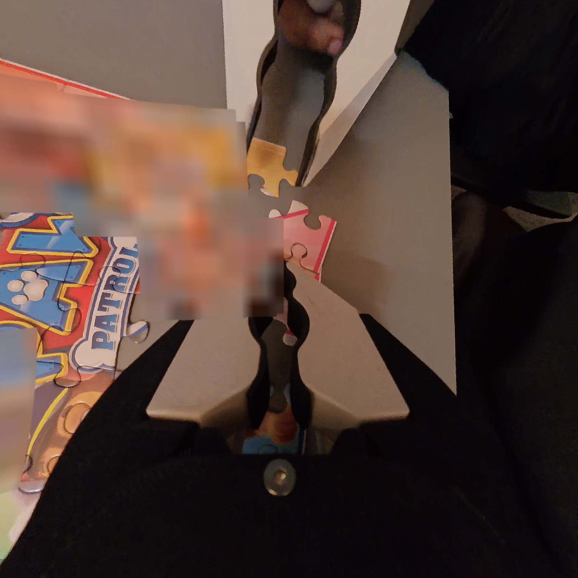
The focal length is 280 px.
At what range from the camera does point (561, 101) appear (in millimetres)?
238

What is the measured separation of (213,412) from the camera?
2.53 inches

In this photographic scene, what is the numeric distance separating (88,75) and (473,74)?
288 millimetres

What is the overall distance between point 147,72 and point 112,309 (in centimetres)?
15.2

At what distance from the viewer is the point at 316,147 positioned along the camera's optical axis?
12.3cm

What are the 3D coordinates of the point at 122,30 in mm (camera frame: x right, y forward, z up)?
(-107, 176, 166)

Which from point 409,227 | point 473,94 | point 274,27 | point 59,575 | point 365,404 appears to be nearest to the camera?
point 59,575

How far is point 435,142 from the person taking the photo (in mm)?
231

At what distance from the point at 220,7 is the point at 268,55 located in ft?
0.497

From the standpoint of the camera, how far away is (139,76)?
0.172m

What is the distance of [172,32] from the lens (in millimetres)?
186

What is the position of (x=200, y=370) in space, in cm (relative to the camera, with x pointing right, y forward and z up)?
(-2.4, 7.5, -2.2)

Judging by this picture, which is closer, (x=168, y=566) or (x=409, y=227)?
(x=168, y=566)

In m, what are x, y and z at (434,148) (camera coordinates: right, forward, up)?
(0.120, 0.229, 0.115)

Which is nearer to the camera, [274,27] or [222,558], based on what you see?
[222,558]

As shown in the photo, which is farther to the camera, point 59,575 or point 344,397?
point 344,397

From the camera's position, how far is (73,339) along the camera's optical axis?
0.129 metres

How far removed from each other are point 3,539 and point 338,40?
292 millimetres

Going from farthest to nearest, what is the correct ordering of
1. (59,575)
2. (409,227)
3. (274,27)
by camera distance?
1. (409,227)
2. (274,27)
3. (59,575)

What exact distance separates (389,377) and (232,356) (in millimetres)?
43

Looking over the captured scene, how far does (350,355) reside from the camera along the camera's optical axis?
3.14 inches

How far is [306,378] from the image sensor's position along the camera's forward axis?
2.88 inches

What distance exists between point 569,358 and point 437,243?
0.108 m
